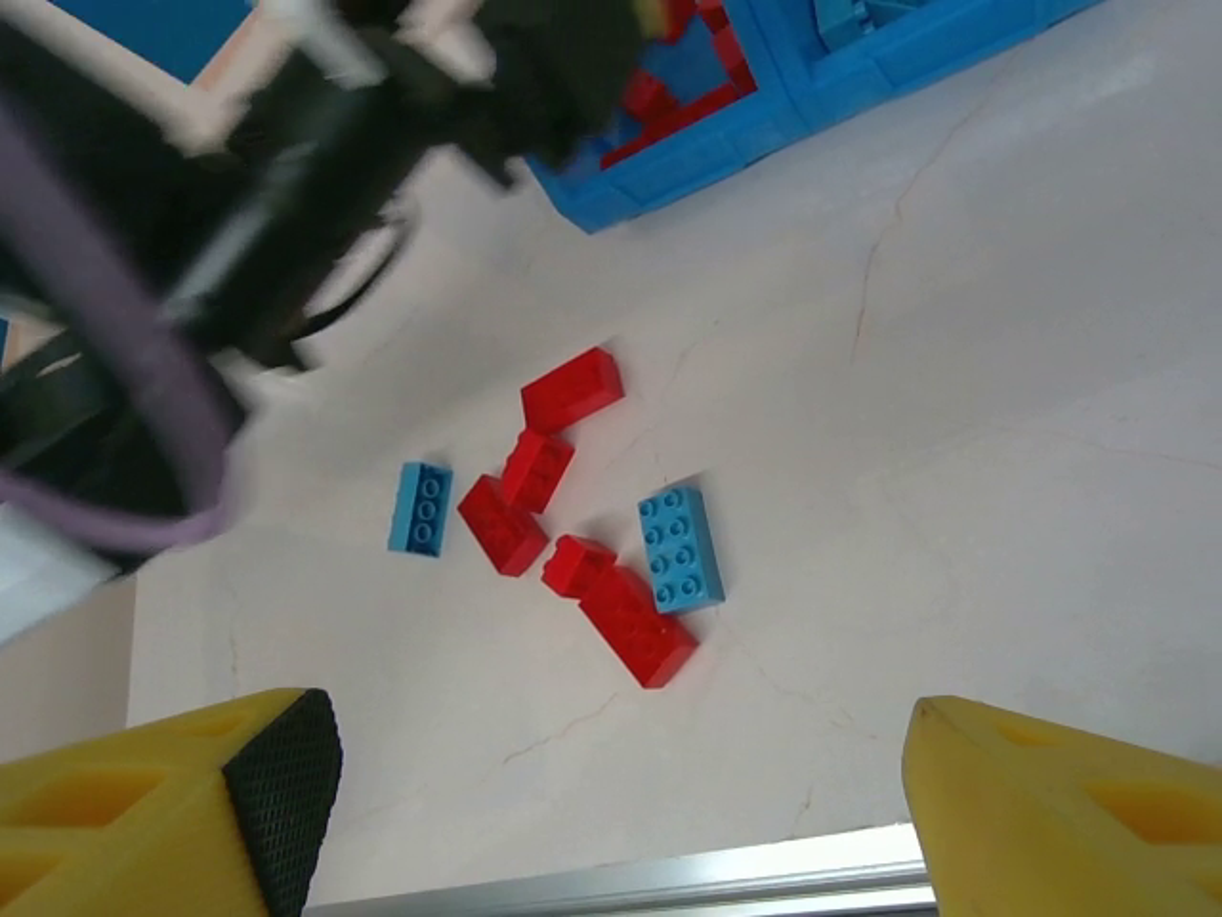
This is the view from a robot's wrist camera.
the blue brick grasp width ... 37 mm
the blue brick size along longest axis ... 67 mm
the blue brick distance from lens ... 399 mm
